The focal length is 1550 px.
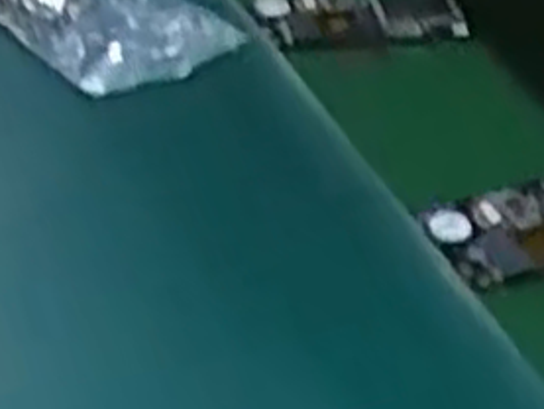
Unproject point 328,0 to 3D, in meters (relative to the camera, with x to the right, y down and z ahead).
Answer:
(0.033, -0.119, 0.910)

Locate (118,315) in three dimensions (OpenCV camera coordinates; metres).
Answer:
(-0.069, 0.050, 0.699)

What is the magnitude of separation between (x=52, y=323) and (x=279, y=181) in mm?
130

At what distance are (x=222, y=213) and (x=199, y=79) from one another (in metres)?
0.109

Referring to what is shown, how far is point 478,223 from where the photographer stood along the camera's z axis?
75.7 centimetres

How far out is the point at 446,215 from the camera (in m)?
0.751

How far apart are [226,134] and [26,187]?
10.4 centimetres

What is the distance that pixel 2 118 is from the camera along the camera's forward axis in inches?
31.23

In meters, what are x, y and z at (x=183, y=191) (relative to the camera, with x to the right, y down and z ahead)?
(-0.043, -0.006, 0.753)

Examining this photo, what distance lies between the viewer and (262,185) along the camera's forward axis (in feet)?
2.446

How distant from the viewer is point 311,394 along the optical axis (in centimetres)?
67.6

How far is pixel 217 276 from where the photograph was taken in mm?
715

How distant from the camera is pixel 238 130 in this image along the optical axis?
0.781 m

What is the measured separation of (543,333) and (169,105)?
234mm

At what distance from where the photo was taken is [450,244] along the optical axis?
0.750 meters

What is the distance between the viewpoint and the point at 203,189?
0.752 metres

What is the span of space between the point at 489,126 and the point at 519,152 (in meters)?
0.023
